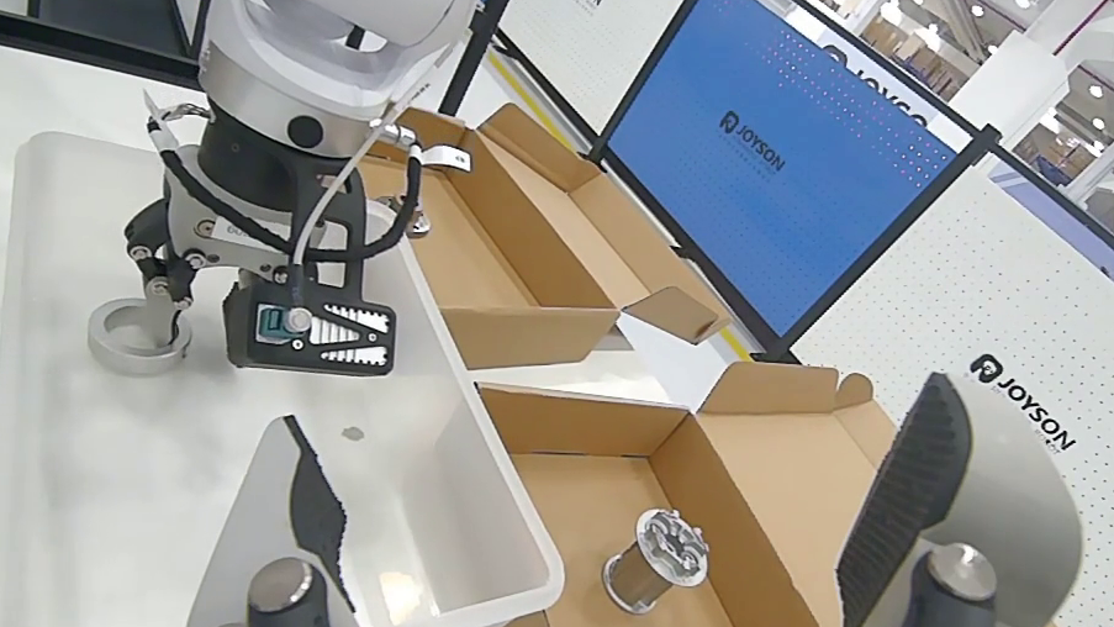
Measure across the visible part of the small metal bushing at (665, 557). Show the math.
Actual span ≈ 6.7 cm
Edges: (626, 610), (689, 525)
Span in pixels = √((689 − 626)² + (610 − 525)²) = 106 px
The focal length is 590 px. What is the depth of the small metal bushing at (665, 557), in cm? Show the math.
Depth = focal length × actual span / span in pixels = 590 × 6.7 / 106 = 37.3 cm
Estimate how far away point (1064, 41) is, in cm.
422.7
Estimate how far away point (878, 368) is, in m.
2.17
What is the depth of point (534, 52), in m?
3.89
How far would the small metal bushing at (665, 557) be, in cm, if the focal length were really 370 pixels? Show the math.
Depth = focal length × actual span / span in pixels = 370 × 6.7 / 106 = 23.4 cm
